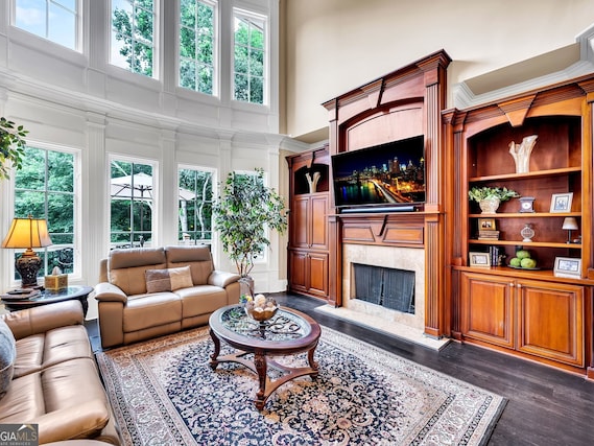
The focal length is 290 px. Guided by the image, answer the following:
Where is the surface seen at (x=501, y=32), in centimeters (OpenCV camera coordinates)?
(219, -203, 298)

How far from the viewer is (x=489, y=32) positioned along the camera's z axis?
307cm

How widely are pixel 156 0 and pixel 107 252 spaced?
404 cm

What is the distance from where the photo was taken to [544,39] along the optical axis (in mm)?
2740

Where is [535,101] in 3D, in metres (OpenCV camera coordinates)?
(2.36, -1.20, 2.76)

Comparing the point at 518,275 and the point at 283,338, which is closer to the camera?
the point at 283,338

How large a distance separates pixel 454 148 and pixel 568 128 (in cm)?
108

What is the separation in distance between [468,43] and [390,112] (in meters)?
1.11

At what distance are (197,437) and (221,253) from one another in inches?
143

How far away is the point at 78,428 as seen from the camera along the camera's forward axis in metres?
1.12

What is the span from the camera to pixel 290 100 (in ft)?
18.9

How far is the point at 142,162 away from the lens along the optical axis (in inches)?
183

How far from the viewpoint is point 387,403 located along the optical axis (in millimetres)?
2094

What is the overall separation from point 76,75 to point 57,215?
1.89 metres

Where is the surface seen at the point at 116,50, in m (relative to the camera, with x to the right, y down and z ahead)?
(-2.68, -2.56, 4.34)

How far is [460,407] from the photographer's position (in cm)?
205

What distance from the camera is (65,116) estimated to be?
12.8 feet

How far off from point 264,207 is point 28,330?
3.48 metres

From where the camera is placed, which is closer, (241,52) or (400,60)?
(400,60)

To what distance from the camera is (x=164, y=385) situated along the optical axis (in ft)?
7.74

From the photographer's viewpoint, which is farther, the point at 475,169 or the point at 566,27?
the point at 475,169

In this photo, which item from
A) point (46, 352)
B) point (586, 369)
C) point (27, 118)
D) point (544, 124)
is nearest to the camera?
point (46, 352)

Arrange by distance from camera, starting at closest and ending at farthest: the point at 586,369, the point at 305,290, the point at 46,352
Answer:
the point at 46,352, the point at 586,369, the point at 305,290
